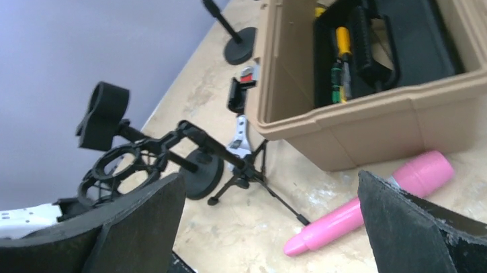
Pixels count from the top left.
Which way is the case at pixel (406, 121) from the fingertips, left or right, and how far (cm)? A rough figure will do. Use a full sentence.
The sideways correction needed to align the end effector with the case at pixel (406, 121) is 14 cm right.
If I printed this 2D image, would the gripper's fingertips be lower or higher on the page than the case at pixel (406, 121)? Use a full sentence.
In the 2D image, the gripper's fingertips appear lower than the case at pixel (406, 121).
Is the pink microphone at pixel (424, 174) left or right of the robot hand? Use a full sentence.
Horizontally, the pink microphone at pixel (424, 174) is offset from the gripper to the right.
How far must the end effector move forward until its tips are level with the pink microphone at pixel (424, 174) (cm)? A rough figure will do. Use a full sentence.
The forward offset of the pink microphone at pixel (424, 174) from the gripper's fingertips along the gripper's axis is 11 cm.
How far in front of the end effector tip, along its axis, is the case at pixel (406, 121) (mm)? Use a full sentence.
In the gripper's forward direction, the gap from the tips to the case at pixel (406, 121) measures 126 mm.
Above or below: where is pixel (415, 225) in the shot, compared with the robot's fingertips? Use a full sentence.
Pixel (415, 225) appears below the robot's fingertips in the shot.
